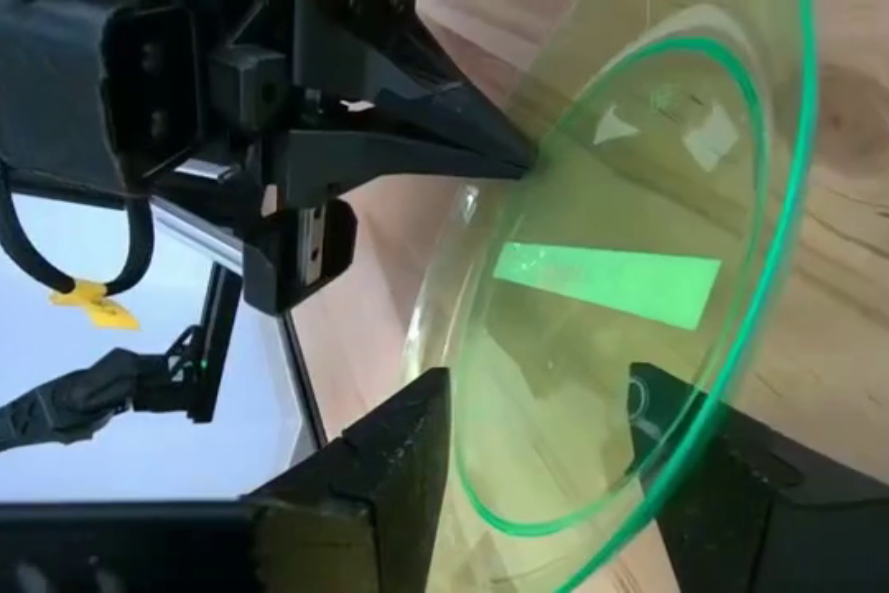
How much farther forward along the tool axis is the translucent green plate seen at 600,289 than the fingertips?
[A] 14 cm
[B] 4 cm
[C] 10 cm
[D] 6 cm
B
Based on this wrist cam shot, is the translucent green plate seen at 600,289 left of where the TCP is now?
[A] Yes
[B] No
B
